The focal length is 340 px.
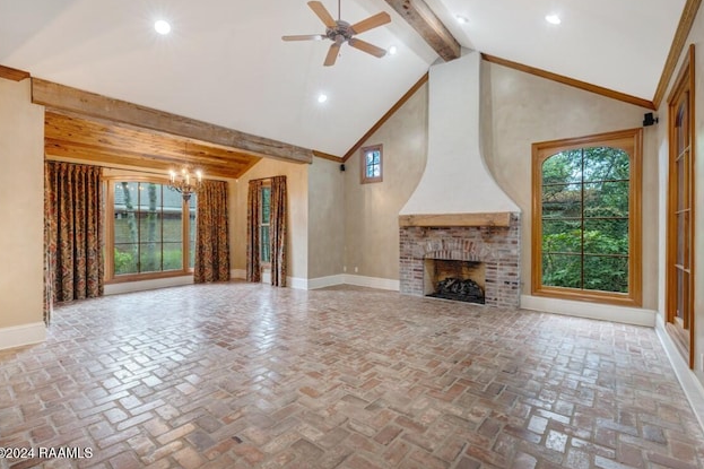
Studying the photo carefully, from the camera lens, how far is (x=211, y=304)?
5.89 m

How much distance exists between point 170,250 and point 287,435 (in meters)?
7.01

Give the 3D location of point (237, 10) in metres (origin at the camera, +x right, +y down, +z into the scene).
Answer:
(-1.31, -2.58, 3.87)

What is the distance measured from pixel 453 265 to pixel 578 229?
2182 mm

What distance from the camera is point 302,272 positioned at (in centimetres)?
747

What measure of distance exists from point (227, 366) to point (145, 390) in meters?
0.68

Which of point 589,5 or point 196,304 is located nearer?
point 589,5

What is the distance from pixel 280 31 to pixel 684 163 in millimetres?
4757

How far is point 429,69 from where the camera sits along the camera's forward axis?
6297 mm

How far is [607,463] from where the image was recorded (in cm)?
188

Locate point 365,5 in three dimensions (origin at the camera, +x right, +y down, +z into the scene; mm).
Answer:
(181, -3040, 4437)

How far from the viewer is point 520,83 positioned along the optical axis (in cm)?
549

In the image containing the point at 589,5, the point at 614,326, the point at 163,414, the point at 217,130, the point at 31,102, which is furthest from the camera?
the point at 217,130

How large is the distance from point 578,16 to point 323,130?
4.44 m

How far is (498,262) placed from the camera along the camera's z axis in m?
5.65

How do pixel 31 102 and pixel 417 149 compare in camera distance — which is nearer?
pixel 31 102

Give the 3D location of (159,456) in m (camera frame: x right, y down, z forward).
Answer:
(-1.11, 1.28, 1.96)

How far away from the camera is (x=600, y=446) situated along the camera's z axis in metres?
2.03

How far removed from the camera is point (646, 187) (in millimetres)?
4574

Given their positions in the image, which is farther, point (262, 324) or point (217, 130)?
point (217, 130)

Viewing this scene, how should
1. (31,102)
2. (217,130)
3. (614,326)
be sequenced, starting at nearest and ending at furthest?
1. (31,102)
2. (614,326)
3. (217,130)

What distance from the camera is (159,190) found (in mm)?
7731

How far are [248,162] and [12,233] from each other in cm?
515
